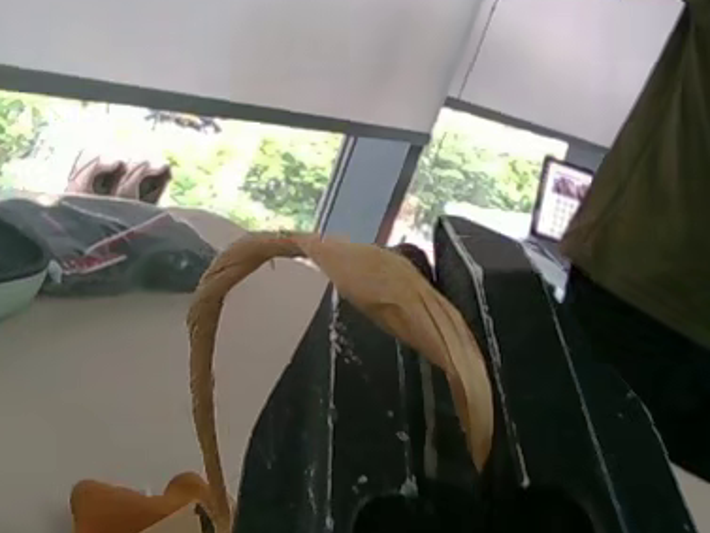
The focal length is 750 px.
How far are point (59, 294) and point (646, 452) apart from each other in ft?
1.988

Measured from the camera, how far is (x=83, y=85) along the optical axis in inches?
37.39

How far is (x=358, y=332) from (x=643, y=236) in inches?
40.35

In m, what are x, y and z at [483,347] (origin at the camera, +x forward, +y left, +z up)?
(0.068, -0.012, -0.007)

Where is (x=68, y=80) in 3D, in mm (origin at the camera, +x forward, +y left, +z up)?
(928, 364, 238)

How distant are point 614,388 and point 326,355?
26mm

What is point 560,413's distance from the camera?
0.063 m

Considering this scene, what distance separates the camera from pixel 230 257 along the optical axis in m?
0.113

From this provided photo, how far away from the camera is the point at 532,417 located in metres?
0.062

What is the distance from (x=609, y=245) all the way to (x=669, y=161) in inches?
5.71

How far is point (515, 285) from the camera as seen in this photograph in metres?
0.076

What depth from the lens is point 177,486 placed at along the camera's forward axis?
0.385 meters

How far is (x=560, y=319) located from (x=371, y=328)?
0.060 feet

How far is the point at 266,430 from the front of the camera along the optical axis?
0.067m

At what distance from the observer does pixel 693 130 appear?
3.153 feet

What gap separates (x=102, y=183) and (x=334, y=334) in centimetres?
126.3

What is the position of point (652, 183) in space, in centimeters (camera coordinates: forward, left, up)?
(100.9, -40.3, 11.4)

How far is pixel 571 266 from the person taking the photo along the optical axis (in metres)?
1.133
